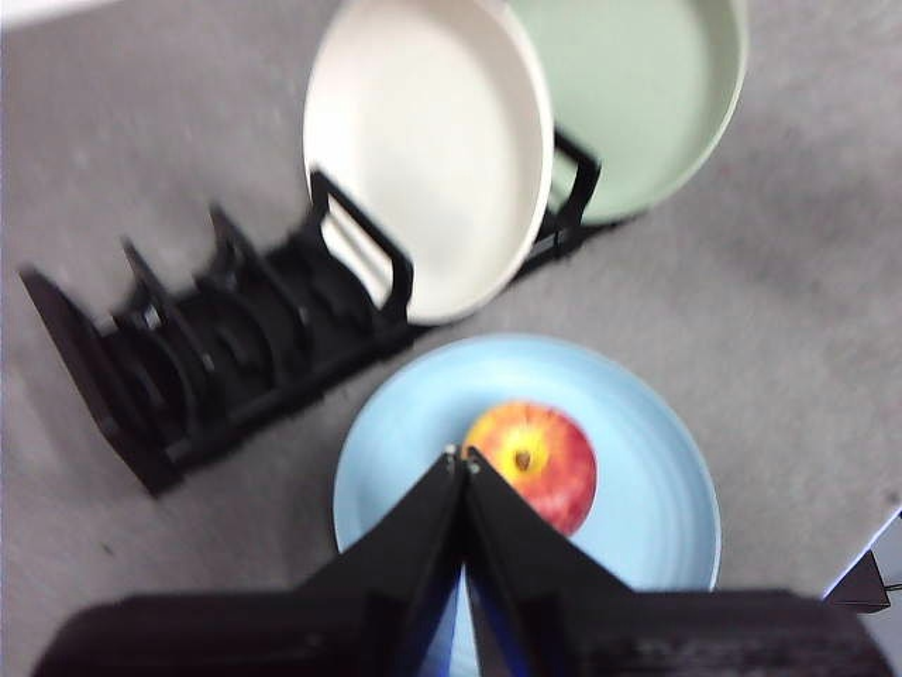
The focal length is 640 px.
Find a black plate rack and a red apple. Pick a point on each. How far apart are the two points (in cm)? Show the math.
Black plate rack: at (202, 356), depth: about 32.0 cm
Red apple: at (530, 443), depth: about 30.4 cm
Offset in the image plane: about 16.7 cm
Depth offset = 32.0 - 30.4 = 1.6 cm
Distance = sqrt(offset in the image plane^2 + depth offset^2) = sqrt(16.7^2 + 1.6^2) = 16.8 cm
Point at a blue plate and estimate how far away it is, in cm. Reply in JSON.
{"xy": [650, 528], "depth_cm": 35.2}
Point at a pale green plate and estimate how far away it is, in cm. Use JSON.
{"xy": [643, 74], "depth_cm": 43.7}
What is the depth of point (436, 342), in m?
0.422
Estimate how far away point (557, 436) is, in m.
0.304
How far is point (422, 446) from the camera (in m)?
0.375
